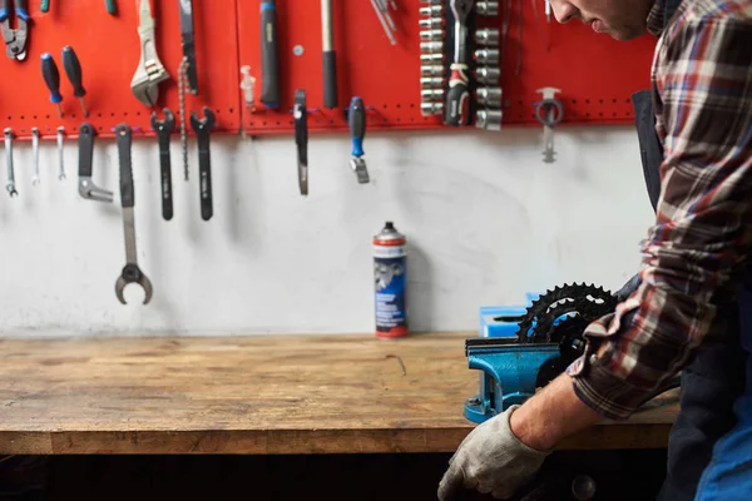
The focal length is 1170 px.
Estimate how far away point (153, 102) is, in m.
2.434
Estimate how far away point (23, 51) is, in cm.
245.7
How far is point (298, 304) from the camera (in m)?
2.507
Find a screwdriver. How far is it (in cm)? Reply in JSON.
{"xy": [74, 75], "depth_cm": 238.0}
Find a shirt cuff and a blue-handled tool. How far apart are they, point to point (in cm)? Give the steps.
Shirt cuff: at (605, 388), depth ≈ 162.5 cm
Blue-handled tool: at (357, 139), depth ≈ 237.0 cm
Gap across the image ≈ 54.9 cm
Depth gap = 237.0 − 162.5 = 74.5 cm
Total distance = √(gap across the image² + depth gap²) = √(54.9² + 74.5²) = 92.5 cm
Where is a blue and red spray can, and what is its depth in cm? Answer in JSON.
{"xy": [390, 282], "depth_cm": 240.6}
